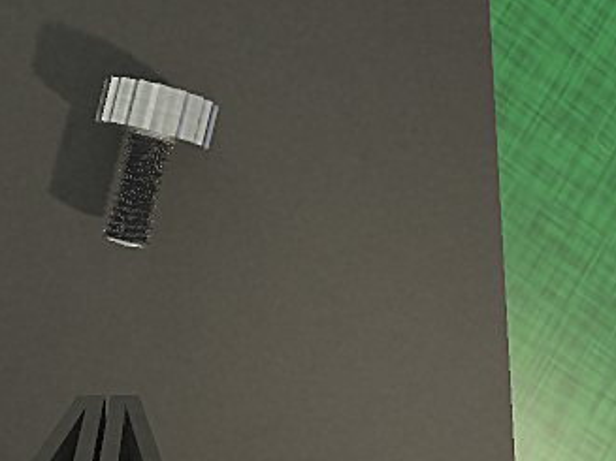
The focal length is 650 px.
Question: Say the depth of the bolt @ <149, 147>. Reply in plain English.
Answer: About 12.7 cm.

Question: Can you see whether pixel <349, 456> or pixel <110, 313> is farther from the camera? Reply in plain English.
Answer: That's pixel <349, 456>.

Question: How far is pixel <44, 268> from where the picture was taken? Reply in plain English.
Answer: Pixel <44, 268> sits about 13.6 cm away.

